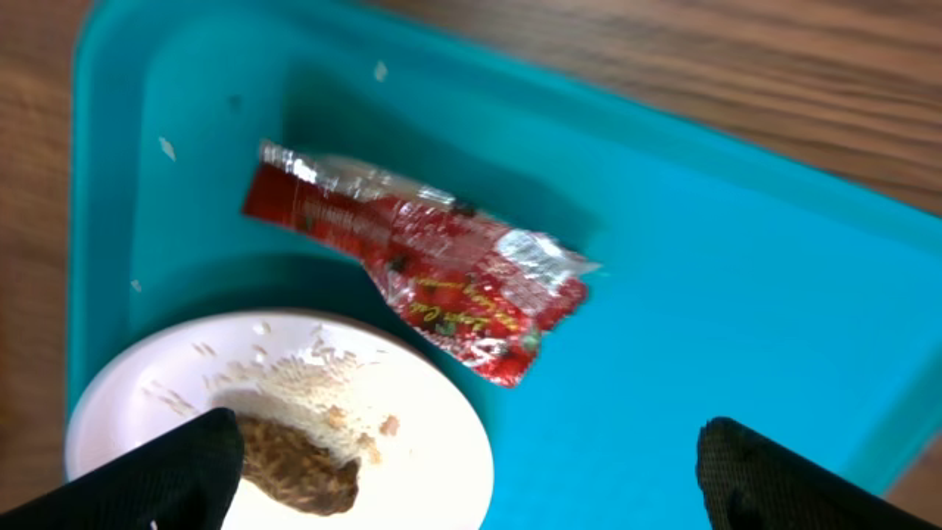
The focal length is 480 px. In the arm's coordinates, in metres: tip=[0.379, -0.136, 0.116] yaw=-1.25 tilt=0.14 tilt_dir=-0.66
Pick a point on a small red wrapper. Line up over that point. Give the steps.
Small red wrapper: at (476, 278)
Where the gripper would land: (444, 272)
Error right in the image ≈ 0.012 m
Error up in the image ≈ -0.003 m
Image right, in the arm's axes = (cos(yaw), sin(yaw)) = (cos(-1.25), sin(-1.25)) = (0.315, -0.949)
Image up, in the arm's axes = (-sin(yaw), cos(yaw)) = (0.949, 0.315)
Move = error right × image right + error up × image up = 0.012 × (0.315, -0.949) + (-0.003) × (0.949, 0.315) = (0.001, -0.012) m
New position = tip + move = (0.379, -0.136) + (0.001, -0.012) = (0.380, -0.148) m
Distance to move = √(0.001² + (-0.012)²) = 0.012 m
Lined up before moving (within 0.02 m)? 0.012 < 0.02, so yes
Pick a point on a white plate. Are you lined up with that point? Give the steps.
White plate: at (174, 376)
Where the gripper would land: (444, 272)
Error right in the image ≈ -0.119 m
Error up in the image ≈ -0.058 m
Image right, in the arm's axes = (cos(yaw), sin(yaw)) = (cos(-1.25), sin(-1.25)) = (0.315, -0.949)
Image up, in the arm's axes = (-sin(yaw), cos(yaw)) = (0.949, 0.315)
Move = error right × image right + error up × image up = -0.119 × (0.315, -0.949) + (-0.058) × (0.949, 0.315) = (-0.093, 0.095) m
New position = tip + move = (0.379, -0.136) + (-0.093, 0.095) = (0.286, -0.041) m
Distance to move = √((-0.093)² + 0.095²) = 0.133 m
Lined up (within 0.02 m)? 0.133 ≥ 0.02, so no
